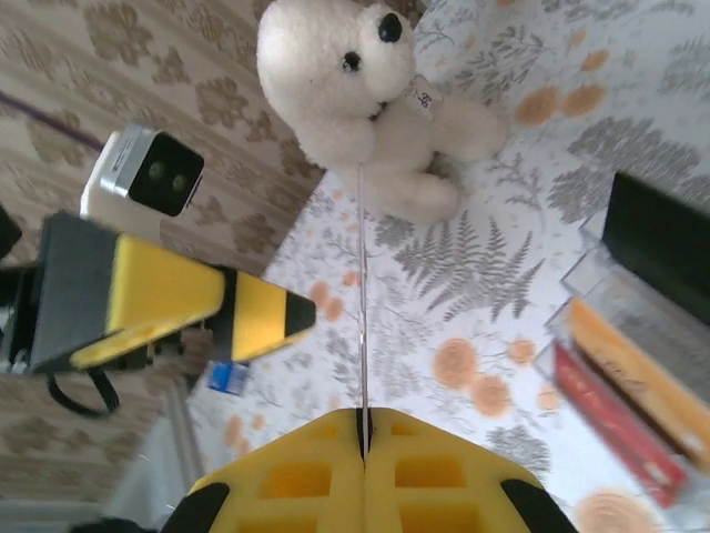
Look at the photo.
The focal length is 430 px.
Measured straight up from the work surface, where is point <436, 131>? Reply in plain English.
Point <436, 131> is 5.5 cm above the work surface.

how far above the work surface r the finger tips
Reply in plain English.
To bring its tips level with the work surface, the hand must descend 22.4 cm.

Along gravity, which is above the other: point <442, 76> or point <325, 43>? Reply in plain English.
The one that's higher is point <325, 43>.

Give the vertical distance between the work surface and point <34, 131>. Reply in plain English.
Measured up from the work surface, point <34, 131> is at 31.4 cm.

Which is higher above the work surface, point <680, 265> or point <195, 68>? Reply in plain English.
The one that's higher is point <195, 68>.

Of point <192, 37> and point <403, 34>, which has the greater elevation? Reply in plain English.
The one that's higher is point <192, 37>.

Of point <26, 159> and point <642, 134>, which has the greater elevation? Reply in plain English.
The one that's higher is point <26, 159>.

